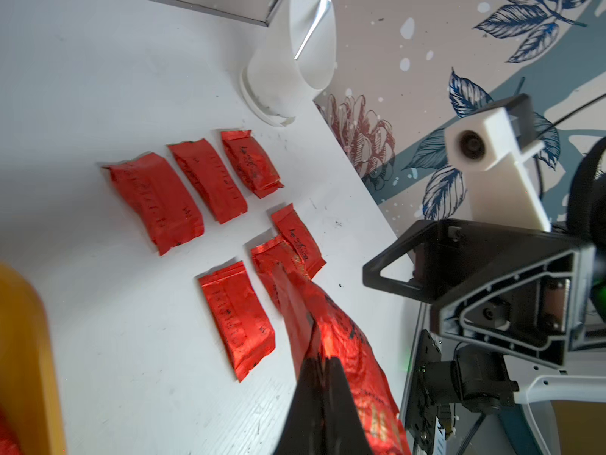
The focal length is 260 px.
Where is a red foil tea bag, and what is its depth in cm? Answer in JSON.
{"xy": [242, 321], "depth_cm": 27.3}
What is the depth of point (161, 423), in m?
0.21
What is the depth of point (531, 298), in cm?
14.2
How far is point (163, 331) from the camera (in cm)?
23.3
